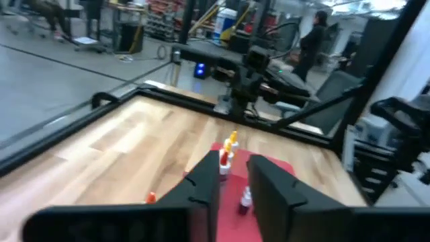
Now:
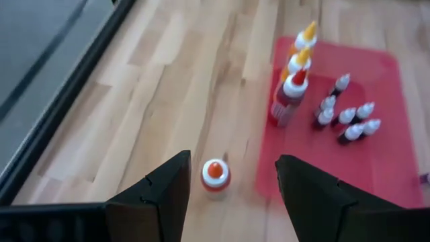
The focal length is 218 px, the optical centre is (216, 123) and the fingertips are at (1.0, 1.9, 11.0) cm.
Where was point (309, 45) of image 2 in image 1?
[232, 144]
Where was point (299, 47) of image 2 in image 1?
[226, 143]
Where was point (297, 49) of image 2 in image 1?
[224, 145]
